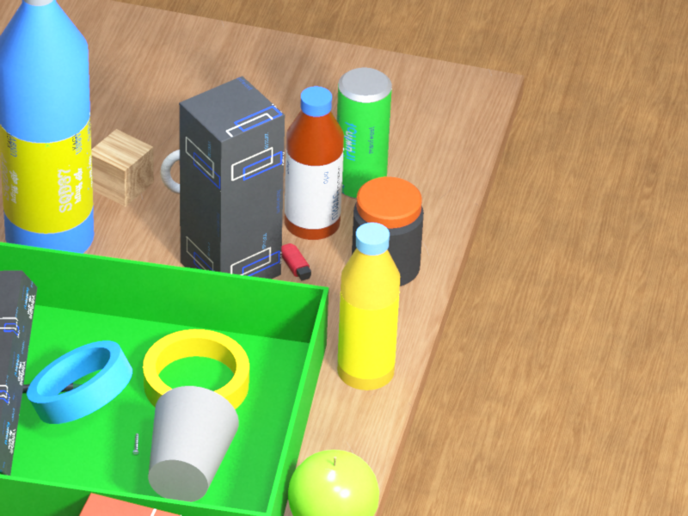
(1) For this image, determine the depth of the box at pixel <231, 181>. Report lengths in m.
Solution: around 2.80 m
(2) Please tell me the depth of the point at <502, 82> as seen from the camera. Report lengths in m.
Solution: around 3.17 m
(3) Estimate the distance between the camera and the jar at pixel <397, 217>. Report lengths in m.
Solution: around 2.86 m
(4) Say how far the box at pixel <231, 181> is from the jar at pixel <397, 217>. Report lengths in m.
Solution: around 0.17 m
(5) Estimate the real-world distance between the point at <78, 200> and the point at <390, 333>. Report lengths in m.
Solution: around 0.35 m
(6) Let me know the depth of the can at pixel <364, 126>. Report lengths in m.
Solution: around 2.95 m
(7) Compute the depth of the point at <188, 244> in camera coordinates. Report lengths in m.
Solution: around 2.90 m
(8) Camera distance of the point at <537, 487>? Report lengths in m.
Solution: around 3.58 m
